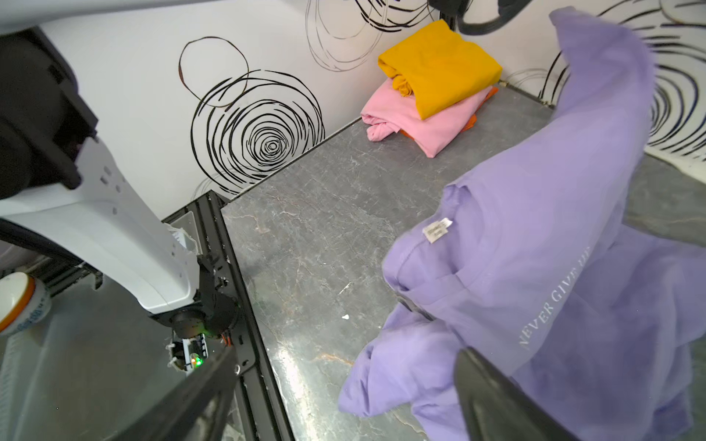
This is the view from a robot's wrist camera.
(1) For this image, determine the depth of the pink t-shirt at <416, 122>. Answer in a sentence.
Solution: The estimated depth of the pink t-shirt at <416, 122> from the camera is 496 millimeters.
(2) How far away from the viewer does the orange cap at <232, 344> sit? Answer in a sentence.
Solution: I can't find the orange cap in this picture.
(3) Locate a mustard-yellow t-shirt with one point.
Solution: <439, 64>
